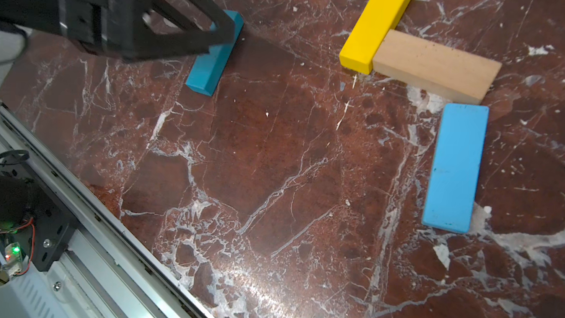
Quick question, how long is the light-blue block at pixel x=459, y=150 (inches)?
3.4 inches end to end.
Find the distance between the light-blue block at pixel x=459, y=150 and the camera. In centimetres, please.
18.6 centimetres, roughly.
